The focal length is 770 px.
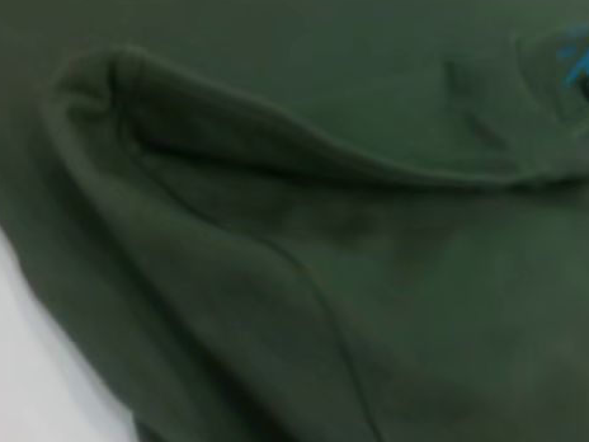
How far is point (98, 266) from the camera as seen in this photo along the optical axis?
9.57 inches

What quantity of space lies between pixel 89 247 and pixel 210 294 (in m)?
0.042

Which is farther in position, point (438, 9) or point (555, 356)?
point (438, 9)

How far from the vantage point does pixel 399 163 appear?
0.300 metres

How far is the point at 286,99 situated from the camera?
32.1cm

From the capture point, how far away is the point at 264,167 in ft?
0.942

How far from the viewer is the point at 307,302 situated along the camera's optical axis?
0.247m

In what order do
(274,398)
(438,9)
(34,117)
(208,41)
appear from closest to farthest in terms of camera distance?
(274,398)
(34,117)
(208,41)
(438,9)

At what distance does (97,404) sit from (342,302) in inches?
3.30

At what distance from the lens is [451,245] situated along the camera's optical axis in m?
0.288

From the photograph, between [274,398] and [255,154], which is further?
[255,154]

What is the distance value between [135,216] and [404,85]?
15.1cm

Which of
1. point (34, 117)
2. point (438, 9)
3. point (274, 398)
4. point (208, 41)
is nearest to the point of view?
point (274, 398)

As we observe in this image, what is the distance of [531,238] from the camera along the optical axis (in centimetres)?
30.2

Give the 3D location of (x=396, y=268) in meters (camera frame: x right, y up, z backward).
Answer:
(0.036, -0.017, -0.273)

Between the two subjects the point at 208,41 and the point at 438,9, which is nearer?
the point at 208,41

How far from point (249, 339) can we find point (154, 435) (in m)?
0.041

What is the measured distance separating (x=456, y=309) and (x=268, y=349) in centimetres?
7.2

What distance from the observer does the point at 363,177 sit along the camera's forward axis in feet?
0.962

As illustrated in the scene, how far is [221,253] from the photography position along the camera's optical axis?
0.821ft

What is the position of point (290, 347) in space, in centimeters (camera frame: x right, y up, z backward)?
(-0.1, -3.9, -23.7)

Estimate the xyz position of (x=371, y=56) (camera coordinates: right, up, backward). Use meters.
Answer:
(0.035, 0.075, -0.357)

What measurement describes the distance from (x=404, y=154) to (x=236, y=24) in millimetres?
97
